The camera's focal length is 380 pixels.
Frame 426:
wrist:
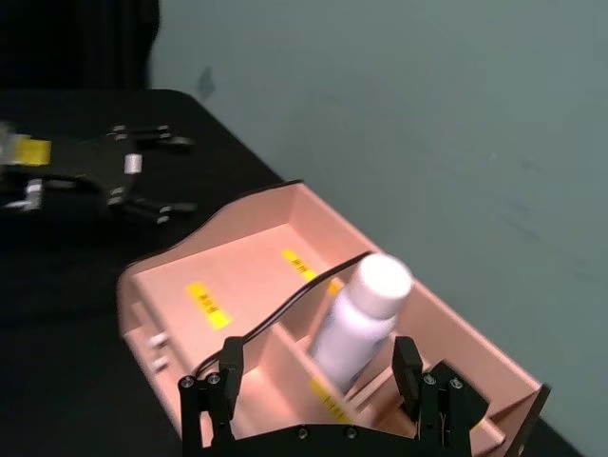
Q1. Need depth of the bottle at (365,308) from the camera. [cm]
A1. 22.9 centimetres

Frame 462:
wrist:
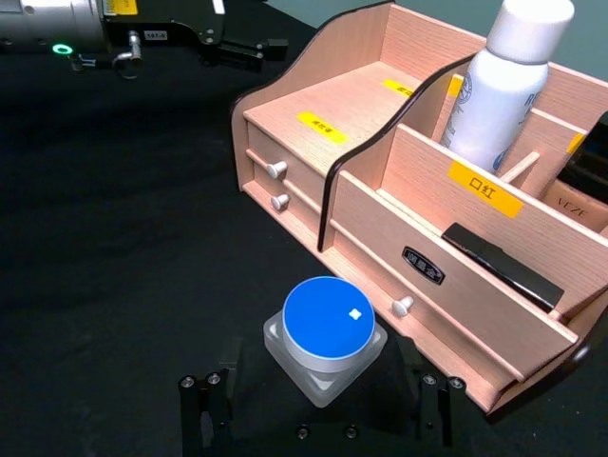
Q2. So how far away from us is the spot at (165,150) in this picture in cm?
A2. 40.4 centimetres

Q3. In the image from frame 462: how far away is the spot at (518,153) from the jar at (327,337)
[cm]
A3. 19.0 centimetres

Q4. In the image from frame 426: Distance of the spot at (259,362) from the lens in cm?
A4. 31.0 centimetres

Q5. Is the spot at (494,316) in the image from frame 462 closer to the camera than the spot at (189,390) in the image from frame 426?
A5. no

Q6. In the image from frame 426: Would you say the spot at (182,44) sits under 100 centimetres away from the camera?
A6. yes

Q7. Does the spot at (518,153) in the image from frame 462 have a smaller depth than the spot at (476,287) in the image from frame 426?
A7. yes

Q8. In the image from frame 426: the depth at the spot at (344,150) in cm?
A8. 54.8 centimetres

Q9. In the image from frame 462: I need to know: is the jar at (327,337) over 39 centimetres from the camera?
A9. no

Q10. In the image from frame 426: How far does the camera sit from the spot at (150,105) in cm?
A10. 73.8 centimetres

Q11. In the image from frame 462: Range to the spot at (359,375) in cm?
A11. 25.1 centimetres

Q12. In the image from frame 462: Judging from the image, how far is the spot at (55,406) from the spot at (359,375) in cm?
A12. 19.4 centimetres

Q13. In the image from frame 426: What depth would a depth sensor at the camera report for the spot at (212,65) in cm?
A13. 74.7 centimetres

